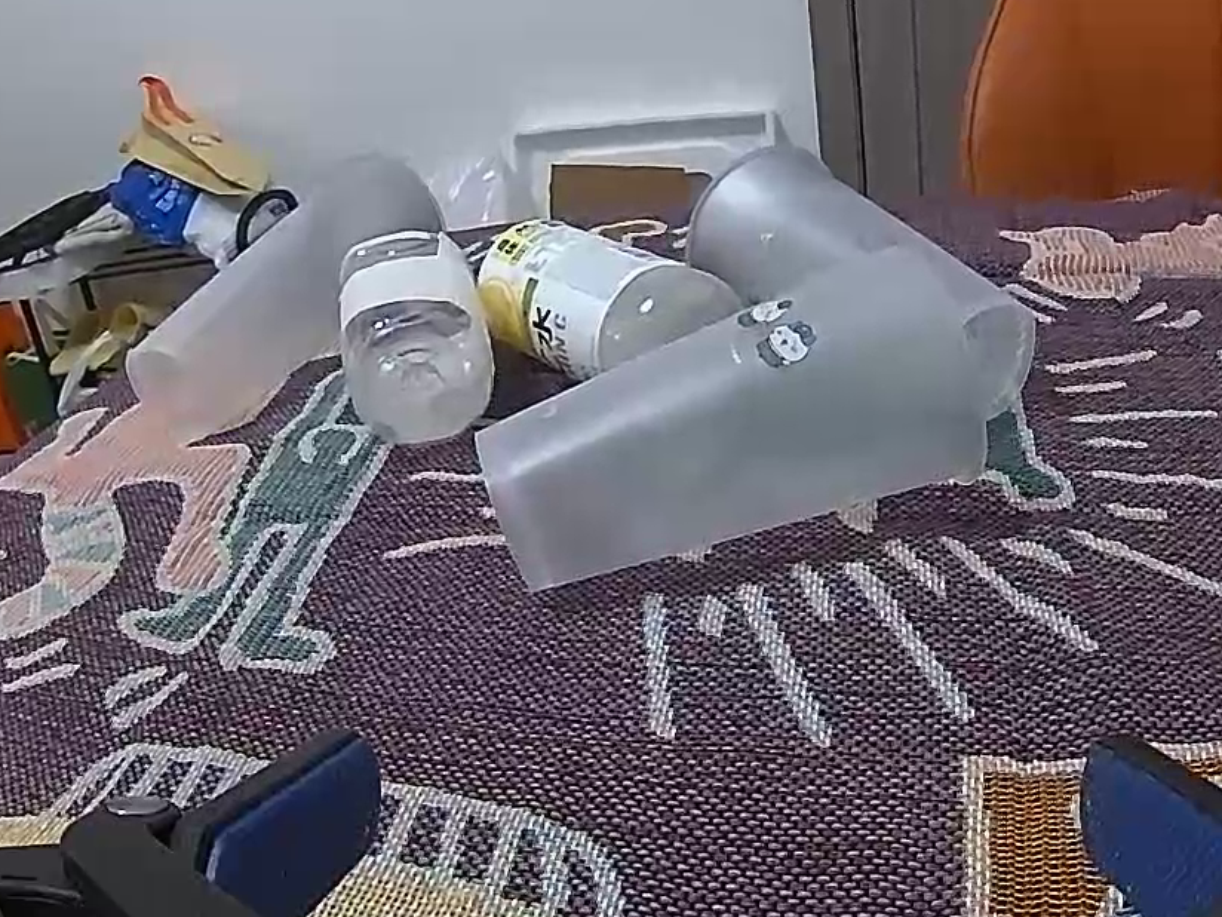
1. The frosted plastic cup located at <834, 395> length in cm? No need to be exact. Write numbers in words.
Fifteen centimetres.
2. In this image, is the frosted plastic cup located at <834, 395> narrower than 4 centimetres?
Nope.
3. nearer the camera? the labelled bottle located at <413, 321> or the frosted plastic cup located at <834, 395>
The frosted plastic cup.
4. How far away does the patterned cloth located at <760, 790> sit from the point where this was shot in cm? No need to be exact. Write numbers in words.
Twenty-seven centimetres.
